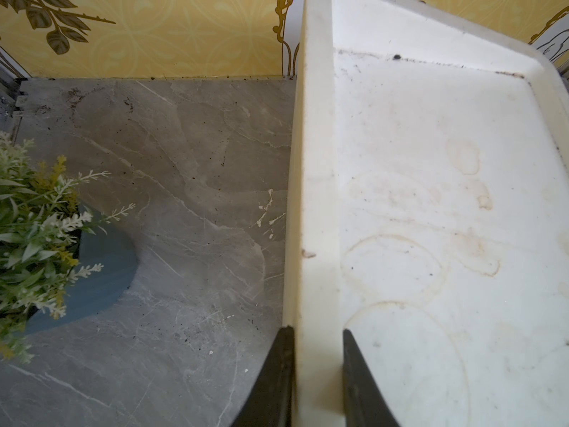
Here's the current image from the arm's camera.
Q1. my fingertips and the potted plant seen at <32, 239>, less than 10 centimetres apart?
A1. No.

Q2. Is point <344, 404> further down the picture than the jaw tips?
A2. Yes.

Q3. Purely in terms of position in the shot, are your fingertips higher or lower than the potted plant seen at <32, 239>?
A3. Lower.

